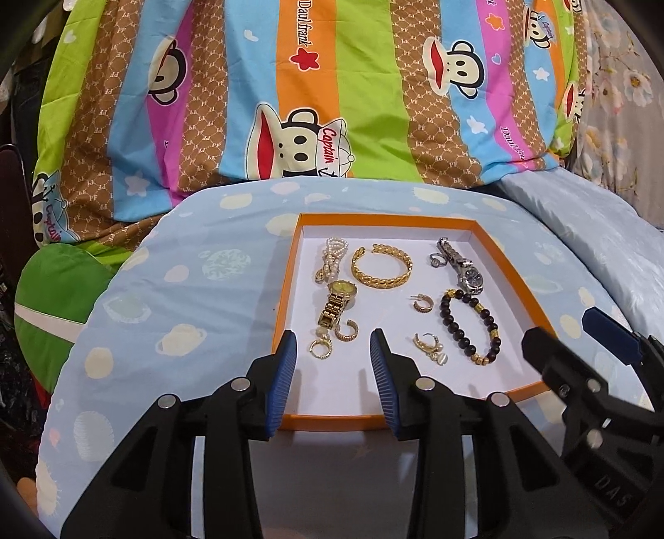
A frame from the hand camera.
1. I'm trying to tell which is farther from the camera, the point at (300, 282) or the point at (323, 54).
point at (323, 54)
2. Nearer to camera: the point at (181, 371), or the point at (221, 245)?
point at (181, 371)
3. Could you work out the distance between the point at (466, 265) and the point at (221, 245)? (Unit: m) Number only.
0.26
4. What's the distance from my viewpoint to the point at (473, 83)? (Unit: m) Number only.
0.47
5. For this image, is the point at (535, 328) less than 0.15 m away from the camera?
yep
